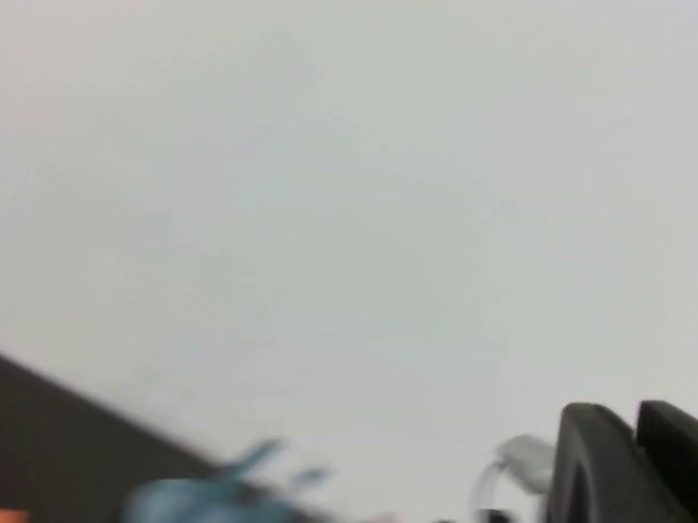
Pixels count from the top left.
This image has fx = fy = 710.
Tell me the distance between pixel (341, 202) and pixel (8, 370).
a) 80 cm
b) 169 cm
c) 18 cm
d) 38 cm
d
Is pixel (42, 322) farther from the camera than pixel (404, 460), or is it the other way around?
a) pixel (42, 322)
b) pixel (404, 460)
b
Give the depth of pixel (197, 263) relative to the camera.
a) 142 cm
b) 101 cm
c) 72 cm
c
